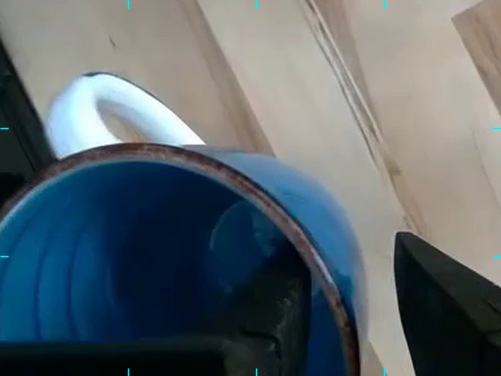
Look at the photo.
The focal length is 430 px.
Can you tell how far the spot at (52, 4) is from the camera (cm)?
21.2cm.
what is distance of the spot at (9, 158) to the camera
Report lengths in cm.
22.6cm.
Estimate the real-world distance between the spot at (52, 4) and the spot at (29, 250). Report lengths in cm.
15.0cm.
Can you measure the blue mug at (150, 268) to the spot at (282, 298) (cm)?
8.8cm.
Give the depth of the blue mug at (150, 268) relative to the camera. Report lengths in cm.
14.9cm.
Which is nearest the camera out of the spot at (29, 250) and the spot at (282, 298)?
The spot at (282, 298).
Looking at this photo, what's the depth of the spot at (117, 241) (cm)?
13.4cm.
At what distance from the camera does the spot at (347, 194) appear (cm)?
17.6cm.
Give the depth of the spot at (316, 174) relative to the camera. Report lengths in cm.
18.0cm.
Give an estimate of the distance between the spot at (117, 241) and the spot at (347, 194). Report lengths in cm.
9.1cm.
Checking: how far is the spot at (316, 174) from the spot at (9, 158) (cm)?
15.0cm.
